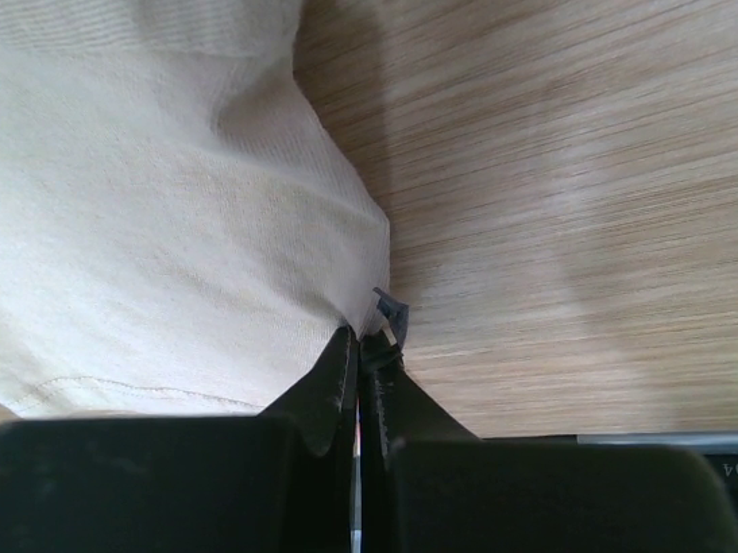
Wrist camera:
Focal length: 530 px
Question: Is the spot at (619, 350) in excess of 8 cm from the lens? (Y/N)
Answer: Y

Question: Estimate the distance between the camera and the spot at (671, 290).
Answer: 11.1 cm

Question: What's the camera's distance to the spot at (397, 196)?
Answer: 10.6 cm

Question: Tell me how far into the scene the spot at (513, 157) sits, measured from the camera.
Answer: 9.3 cm

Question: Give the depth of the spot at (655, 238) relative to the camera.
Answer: 10.1 cm

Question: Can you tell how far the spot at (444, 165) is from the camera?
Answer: 9.7 cm

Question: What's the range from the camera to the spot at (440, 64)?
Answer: 8.2 cm

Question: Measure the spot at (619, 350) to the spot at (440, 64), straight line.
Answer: 8.8 cm

